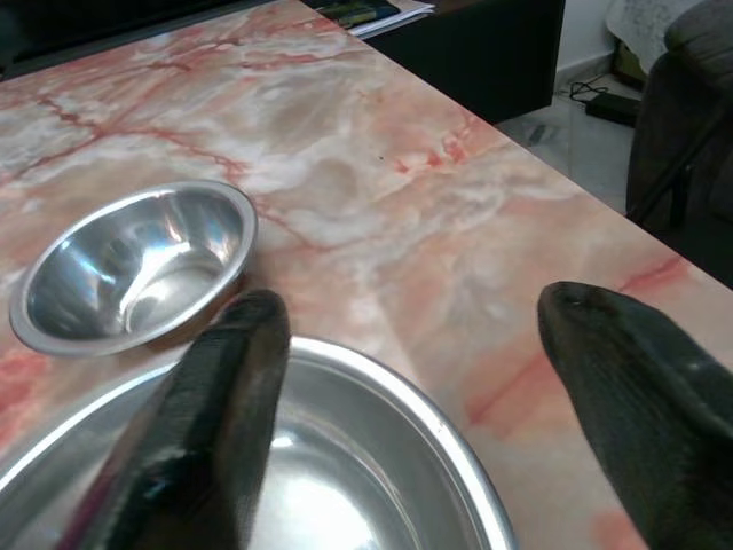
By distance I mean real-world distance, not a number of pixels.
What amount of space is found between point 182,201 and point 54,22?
0.81m

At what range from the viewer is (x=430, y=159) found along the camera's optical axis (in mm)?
326

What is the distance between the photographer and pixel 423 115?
0.37 metres

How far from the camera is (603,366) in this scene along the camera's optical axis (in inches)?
2.96

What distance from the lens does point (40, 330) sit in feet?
0.67

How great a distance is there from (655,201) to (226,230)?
0.80 metres

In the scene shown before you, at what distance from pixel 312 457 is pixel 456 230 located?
15.2 cm

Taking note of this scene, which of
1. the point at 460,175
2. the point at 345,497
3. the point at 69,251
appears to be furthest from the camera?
the point at 460,175

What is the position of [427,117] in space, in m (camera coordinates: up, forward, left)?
(0.122, 0.369, -0.049)

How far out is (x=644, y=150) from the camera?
925mm

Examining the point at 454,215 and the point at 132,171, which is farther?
the point at 132,171

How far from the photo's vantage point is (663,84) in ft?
2.85

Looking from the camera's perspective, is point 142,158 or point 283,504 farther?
point 142,158

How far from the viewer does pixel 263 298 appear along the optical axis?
0.306 feet

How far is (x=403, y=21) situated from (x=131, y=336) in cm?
95.8

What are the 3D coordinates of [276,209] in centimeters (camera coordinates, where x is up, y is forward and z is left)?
(4.2, 31.5, 6.1)

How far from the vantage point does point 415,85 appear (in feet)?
1.37

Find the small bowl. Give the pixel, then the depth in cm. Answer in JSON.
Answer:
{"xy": [136, 268], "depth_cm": 26.1}
